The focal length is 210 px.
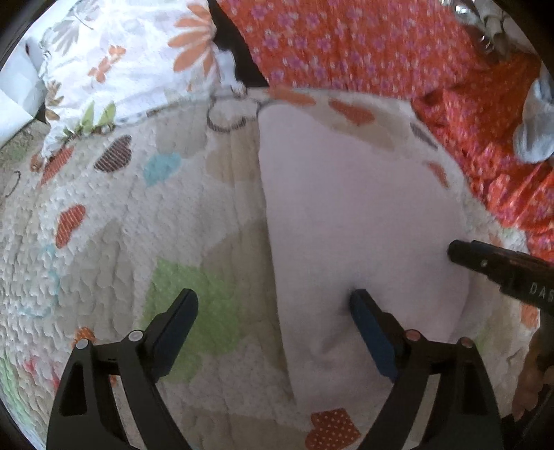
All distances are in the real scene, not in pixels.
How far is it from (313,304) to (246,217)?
3.80 inches

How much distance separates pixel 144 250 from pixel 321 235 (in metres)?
0.147

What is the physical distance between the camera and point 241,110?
0.938ft

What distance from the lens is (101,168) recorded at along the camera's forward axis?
216 millimetres

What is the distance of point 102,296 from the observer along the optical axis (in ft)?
0.442

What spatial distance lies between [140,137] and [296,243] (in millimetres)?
280

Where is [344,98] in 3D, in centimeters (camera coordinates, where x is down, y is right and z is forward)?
(-27.3, 14.4, 35.8)

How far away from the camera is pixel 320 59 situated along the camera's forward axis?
0.343 metres

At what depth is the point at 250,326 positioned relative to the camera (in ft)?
0.448

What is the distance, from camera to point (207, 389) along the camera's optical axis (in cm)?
10.9

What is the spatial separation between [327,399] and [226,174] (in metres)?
0.215

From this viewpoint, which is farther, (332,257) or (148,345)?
(332,257)

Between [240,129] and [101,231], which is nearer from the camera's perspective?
[101,231]

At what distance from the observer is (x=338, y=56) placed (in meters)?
0.336

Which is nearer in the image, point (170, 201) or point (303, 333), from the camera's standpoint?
point (303, 333)

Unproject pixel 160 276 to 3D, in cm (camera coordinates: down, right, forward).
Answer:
(3.5, -9.1, 15.1)

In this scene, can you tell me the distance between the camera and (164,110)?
28.0 centimetres

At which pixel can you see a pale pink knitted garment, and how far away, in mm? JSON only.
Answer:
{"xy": [364, 222], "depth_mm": 149}
